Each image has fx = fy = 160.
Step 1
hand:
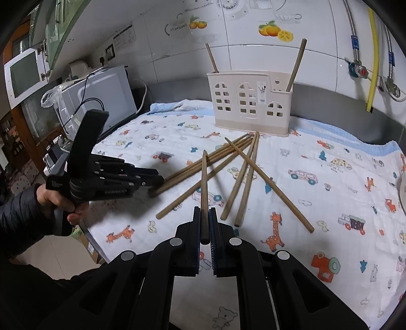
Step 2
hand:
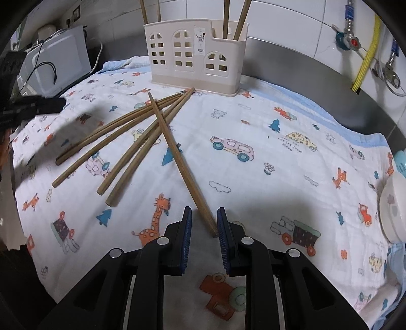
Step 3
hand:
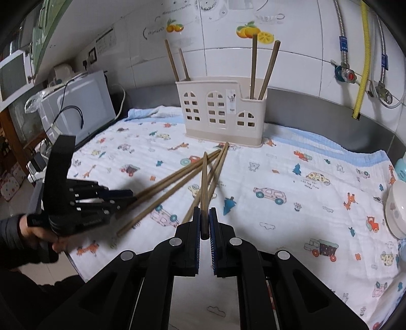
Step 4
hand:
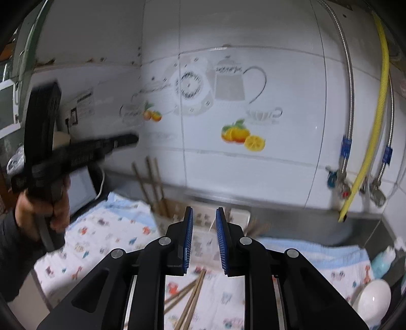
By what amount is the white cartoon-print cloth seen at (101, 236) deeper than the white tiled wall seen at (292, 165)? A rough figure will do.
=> 8 cm
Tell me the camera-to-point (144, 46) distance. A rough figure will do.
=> 31 cm
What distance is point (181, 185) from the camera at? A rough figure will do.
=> 45 cm
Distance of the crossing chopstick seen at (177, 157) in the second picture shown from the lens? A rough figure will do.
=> 16 cm
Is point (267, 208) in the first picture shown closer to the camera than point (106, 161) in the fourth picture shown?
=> Yes
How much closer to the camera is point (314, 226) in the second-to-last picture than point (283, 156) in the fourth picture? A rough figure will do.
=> 14 cm
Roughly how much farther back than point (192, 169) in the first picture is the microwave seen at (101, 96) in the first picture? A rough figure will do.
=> 18 cm
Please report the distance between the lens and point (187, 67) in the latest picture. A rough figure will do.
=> 30 cm
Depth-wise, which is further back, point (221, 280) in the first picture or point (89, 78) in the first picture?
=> Point (89, 78) in the first picture
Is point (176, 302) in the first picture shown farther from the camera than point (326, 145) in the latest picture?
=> No
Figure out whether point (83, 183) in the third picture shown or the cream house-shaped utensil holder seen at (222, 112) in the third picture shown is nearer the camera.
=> Point (83, 183) in the third picture shown
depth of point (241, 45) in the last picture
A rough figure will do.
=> 24 cm
